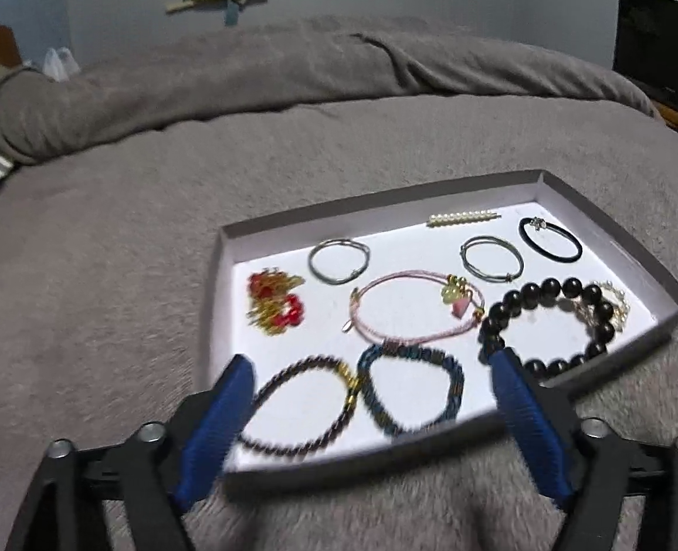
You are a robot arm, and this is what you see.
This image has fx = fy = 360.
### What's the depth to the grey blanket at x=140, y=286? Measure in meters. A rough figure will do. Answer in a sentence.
It's 0.27 m away.

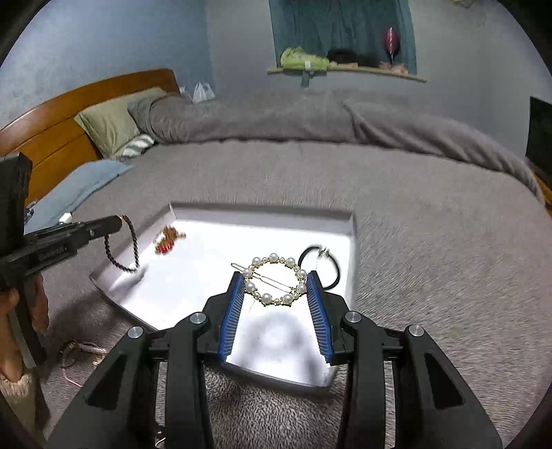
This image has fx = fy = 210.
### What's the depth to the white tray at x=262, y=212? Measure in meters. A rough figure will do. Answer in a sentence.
It's 0.28 m away.

